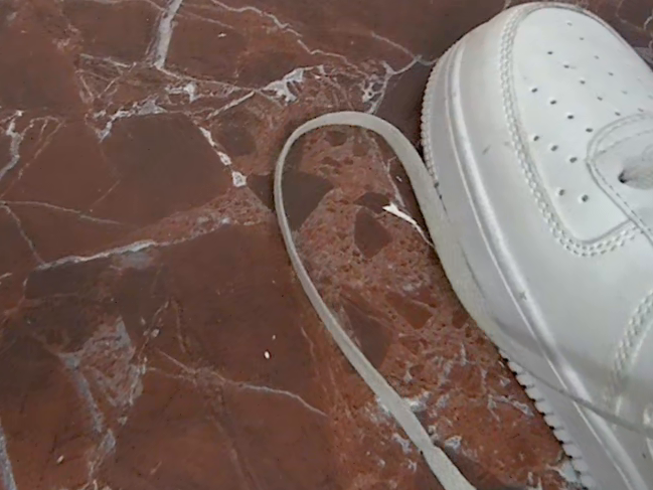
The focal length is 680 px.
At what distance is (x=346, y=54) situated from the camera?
295 millimetres

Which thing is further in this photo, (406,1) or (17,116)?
(406,1)

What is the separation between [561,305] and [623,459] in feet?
0.14

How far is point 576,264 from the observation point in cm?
23.0

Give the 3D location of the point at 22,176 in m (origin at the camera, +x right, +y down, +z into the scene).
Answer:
(-0.112, -0.023, 0.232)

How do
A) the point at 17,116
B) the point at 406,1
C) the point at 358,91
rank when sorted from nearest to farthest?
the point at 17,116
the point at 358,91
the point at 406,1

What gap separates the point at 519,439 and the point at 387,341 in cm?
5.2

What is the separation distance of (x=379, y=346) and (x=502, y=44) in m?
0.11

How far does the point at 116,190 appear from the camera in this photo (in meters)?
0.24

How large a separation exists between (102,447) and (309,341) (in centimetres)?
7.8

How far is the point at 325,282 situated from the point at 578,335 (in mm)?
80

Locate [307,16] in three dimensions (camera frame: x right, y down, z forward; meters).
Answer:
(-0.009, -0.095, 0.295)

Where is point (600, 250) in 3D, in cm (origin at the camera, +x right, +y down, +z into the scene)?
(7.6, -0.1, 22.5)

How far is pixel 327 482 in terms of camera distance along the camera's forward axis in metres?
0.24

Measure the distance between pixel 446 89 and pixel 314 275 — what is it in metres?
0.08

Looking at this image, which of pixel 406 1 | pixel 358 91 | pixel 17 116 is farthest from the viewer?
pixel 406 1

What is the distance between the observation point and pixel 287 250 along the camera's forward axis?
25.8cm

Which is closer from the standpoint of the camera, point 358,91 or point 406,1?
point 358,91

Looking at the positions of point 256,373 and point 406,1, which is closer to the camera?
point 256,373

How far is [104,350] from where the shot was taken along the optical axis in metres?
0.23

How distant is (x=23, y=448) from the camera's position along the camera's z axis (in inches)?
8.19

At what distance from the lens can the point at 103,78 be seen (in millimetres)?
254

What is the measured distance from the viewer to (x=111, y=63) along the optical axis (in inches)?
10.13
